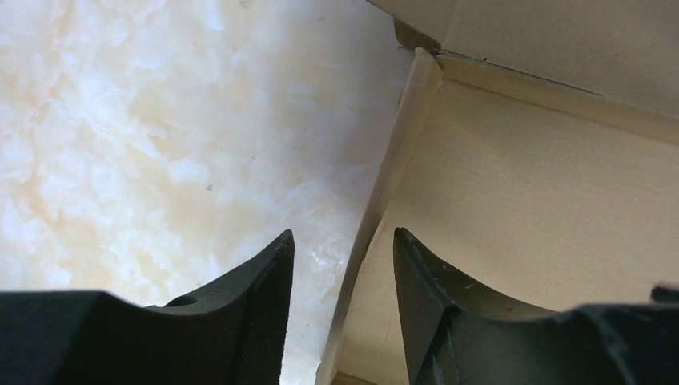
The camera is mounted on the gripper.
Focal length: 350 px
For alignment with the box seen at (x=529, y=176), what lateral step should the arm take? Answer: 9.1 centimetres to the right, approximately.
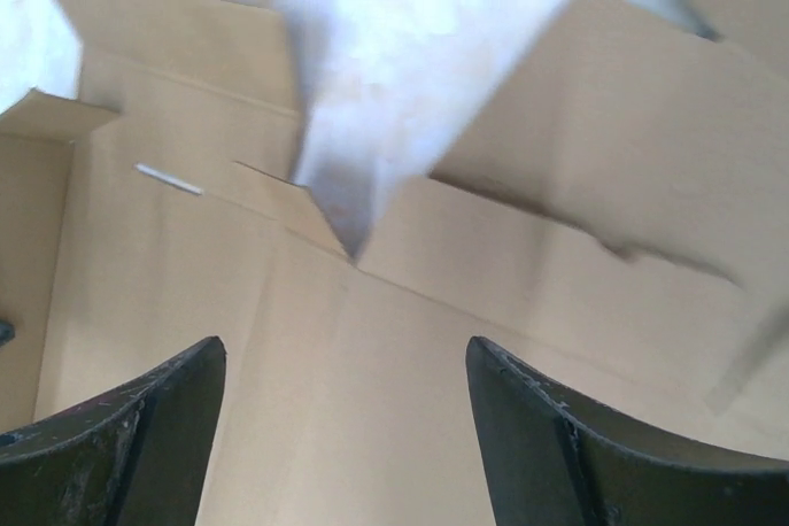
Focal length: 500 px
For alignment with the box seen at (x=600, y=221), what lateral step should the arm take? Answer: 11.8 centimetres to the right, approximately.
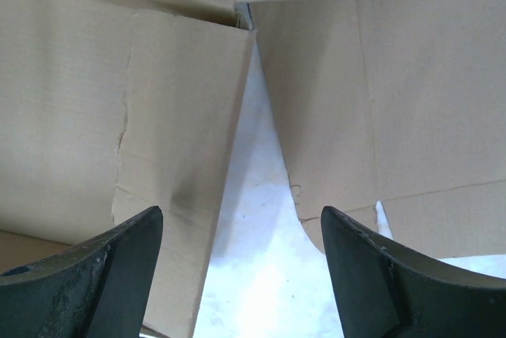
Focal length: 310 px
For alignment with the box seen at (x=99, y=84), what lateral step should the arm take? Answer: 9.2 centimetres to the left, approximately.
